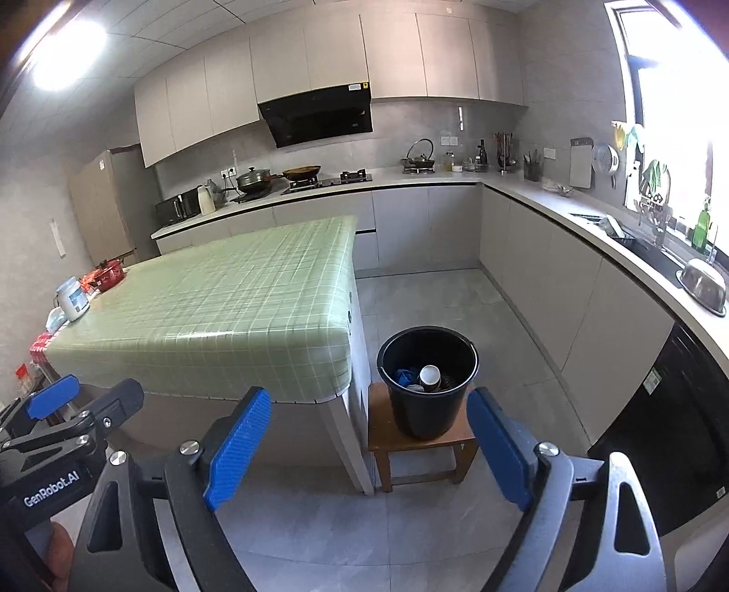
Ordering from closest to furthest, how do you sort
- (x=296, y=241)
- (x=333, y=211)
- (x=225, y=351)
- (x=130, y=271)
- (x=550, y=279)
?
(x=225, y=351) → (x=296, y=241) → (x=130, y=271) → (x=550, y=279) → (x=333, y=211)

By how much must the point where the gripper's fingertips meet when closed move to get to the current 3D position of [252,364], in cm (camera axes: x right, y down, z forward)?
(-21.0, 5.4, 34.5)

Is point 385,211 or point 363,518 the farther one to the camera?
point 385,211

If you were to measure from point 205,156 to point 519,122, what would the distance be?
116.48 inches

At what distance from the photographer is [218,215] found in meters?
1.95

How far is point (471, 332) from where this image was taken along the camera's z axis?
165.5cm

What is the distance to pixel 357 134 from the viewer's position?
6.787ft

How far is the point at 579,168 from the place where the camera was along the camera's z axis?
1246 mm

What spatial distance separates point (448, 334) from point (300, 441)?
2.149 feet

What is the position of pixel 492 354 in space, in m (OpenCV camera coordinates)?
(0.712, 0.231, 1.476)

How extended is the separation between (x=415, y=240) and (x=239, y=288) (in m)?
1.76

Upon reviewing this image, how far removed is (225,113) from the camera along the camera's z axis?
162.0cm

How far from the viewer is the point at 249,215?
1.97m

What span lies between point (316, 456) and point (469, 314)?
1.32 metres

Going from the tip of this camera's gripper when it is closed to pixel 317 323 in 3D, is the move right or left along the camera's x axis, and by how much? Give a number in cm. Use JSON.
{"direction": "left", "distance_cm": 8.5}

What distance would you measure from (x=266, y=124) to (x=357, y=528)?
2910mm

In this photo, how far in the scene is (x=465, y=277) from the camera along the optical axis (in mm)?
2187

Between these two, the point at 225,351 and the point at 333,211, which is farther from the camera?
the point at 333,211

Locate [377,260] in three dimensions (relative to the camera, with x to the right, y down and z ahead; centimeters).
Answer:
(7.8, -44.1, 224.6)

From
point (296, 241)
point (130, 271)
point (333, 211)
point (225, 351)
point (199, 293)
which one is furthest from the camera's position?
point (333, 211)

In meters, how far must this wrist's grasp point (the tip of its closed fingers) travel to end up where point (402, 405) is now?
0.53

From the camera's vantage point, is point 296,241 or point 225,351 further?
point 296,241

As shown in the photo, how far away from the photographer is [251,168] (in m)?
2.06

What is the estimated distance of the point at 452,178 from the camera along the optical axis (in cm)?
187.4

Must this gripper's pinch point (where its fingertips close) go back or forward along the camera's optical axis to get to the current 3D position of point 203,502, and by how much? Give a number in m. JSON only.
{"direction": "back", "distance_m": 0.073}

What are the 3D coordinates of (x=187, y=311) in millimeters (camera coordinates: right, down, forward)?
(-417, -7, 555)

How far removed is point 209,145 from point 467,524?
130.96 inches
